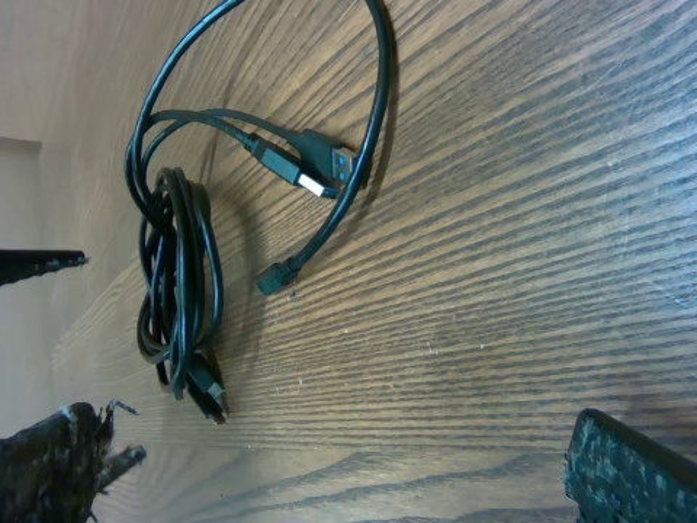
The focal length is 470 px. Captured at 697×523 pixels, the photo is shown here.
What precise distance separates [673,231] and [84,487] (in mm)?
130

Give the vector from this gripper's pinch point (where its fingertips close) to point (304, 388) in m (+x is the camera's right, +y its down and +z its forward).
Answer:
(-0.019, 0.023, 0.116)

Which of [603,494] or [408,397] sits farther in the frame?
[408,397]

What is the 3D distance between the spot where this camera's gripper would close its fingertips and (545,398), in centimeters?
6.1

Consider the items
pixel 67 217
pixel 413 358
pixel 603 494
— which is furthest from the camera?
pixel 67 217

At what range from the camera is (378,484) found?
6.92 inches

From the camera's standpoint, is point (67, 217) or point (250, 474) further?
point (67, 217)

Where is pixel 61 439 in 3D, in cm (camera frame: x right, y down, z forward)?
(-5.0, 3.1, 8.1)

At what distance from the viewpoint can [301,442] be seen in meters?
0.215

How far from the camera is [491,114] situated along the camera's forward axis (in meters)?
0.135

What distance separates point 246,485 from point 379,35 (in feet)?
0.765

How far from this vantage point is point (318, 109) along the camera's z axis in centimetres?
19.8

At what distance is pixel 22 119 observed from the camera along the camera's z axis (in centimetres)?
77.8

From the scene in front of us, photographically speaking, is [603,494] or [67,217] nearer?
[603,494]

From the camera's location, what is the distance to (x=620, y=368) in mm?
110

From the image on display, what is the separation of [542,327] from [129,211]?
388 mm

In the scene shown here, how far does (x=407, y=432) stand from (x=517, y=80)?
117mm

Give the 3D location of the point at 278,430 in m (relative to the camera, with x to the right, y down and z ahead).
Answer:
(-0.034, 0.083, 0.230)

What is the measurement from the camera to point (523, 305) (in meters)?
0.129

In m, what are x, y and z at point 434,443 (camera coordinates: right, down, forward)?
(0.028, 0.060, 0.155)

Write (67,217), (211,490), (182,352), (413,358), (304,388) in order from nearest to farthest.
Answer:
(413,358), (304,388), (182,352), (211,490), (67,217)

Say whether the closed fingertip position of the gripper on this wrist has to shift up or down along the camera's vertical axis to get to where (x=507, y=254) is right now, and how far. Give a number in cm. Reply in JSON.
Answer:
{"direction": "up", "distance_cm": 3.6}

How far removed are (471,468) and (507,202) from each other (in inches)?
3.18

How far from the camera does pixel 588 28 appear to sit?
0.372 ft

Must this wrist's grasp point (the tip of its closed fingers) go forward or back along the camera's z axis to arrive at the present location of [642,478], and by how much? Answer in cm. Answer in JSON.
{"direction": "back", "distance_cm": 2.2}

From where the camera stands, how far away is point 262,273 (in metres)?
0.235

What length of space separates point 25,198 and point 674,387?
1.038 metres
